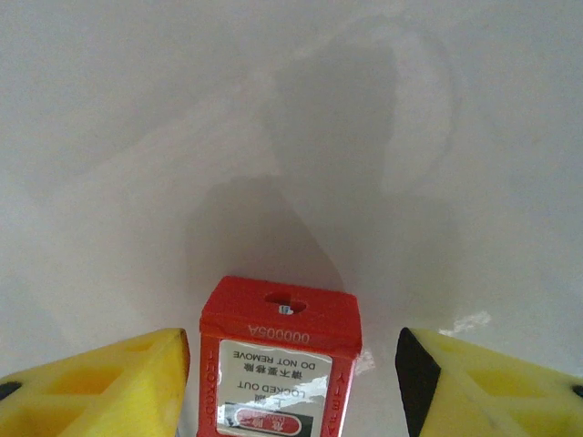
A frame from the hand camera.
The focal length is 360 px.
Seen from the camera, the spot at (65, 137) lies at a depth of 9.5 cm.
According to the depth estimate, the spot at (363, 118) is 8.6 cm from the camera.
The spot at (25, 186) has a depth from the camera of 10.1 cm.
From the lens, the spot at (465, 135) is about 8.4 cm away.
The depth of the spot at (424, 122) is 8.4 cm.
